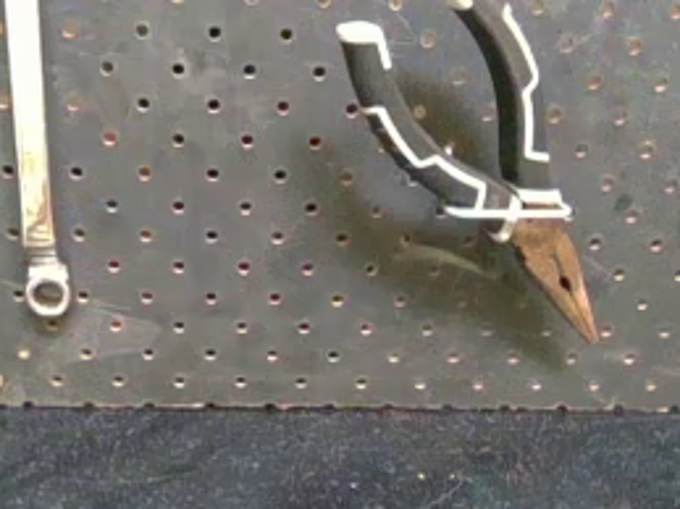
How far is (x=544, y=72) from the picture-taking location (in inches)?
13.00

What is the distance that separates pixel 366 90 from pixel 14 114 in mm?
131

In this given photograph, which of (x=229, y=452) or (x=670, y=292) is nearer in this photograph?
(x=229, y=452)

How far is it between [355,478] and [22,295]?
15.3 cm

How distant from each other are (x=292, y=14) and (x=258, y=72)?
24 mm

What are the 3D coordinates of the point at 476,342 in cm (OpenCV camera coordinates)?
(5.7, 3.8, 36.9)

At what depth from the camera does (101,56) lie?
0.306 metres

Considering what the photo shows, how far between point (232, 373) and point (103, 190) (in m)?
0.096

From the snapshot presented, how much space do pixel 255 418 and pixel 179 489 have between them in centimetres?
5.4

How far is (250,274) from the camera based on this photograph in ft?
1.130

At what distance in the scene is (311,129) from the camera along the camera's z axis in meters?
0.326

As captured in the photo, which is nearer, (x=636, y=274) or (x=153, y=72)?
(x=153, y=72)

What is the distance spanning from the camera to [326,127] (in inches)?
12.86

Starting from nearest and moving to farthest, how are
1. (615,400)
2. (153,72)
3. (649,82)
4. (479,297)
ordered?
(153,72) < (649,82) < (479,297) < (615,400)

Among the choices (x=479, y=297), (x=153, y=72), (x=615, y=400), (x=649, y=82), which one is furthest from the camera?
(x=615, y=400)

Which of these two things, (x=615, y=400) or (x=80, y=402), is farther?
(x=615, y=400)

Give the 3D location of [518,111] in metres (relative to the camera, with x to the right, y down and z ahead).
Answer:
(0.060, -0.049, 0.305)

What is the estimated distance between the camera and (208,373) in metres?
0.358

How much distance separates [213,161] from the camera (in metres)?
0.325

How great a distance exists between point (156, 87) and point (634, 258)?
0.204 metres

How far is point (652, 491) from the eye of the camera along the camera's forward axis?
1.137ft

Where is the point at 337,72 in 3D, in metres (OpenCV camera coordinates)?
(-0.002, -0.067, 0.320)

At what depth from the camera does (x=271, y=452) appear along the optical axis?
13.55 inches
